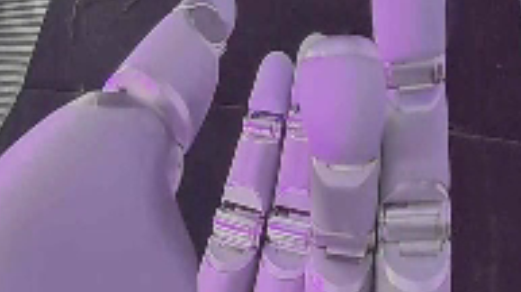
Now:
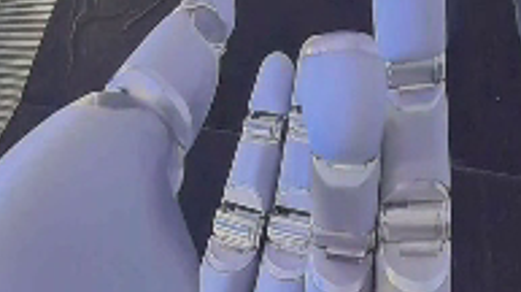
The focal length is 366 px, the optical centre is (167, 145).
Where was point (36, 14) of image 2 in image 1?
[36, 0]
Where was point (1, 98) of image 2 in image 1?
[3, 85]
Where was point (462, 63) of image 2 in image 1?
[462, 30]
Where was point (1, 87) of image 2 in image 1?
[3, 75]
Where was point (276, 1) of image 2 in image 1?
out of view
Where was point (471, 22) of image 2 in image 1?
out of view
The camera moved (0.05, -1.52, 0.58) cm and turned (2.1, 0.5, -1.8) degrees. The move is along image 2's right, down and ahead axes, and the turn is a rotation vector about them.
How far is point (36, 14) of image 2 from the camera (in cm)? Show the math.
In image 1: (36, 0)
Lens distortion: too large to triangulate
Depth by eye ≈ 147.9 cm
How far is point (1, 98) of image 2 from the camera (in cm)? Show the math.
In image 1: (3, 85)
Lens distortion: too large to triangulate
Depth by eye ≈ 138.4 cm
